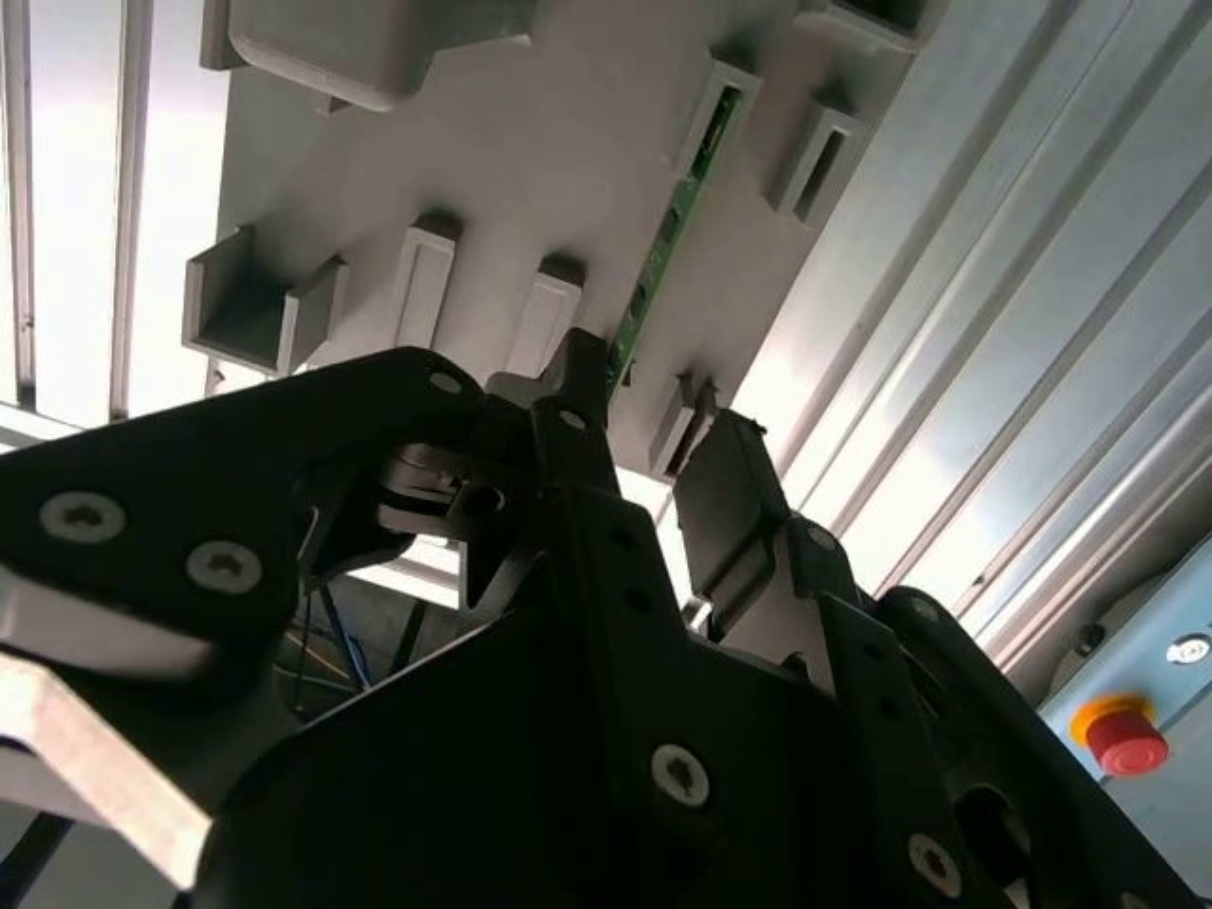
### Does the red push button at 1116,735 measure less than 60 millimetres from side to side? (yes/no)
Yes.

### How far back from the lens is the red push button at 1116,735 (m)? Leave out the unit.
0.322

